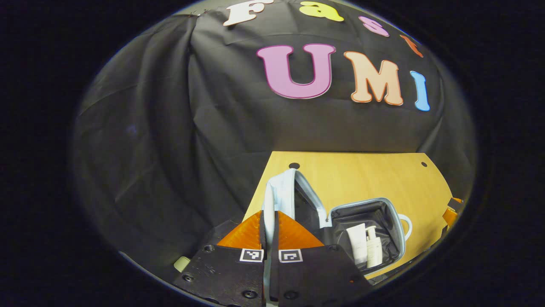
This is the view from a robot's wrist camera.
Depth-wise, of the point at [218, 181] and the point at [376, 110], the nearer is the point at [376, 110].
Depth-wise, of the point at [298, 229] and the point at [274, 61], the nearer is the point at [298, 229].
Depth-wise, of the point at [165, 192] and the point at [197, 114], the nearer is the point at [165, 192].
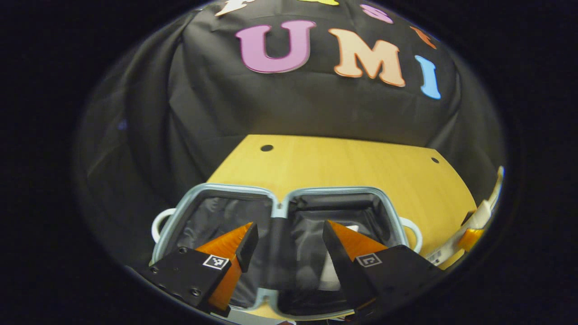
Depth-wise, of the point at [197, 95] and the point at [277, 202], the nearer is the point at [277, 202].
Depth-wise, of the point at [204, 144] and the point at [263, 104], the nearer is the point at [263, 104].
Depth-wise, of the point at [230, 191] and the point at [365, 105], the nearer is the point at [230, 191].
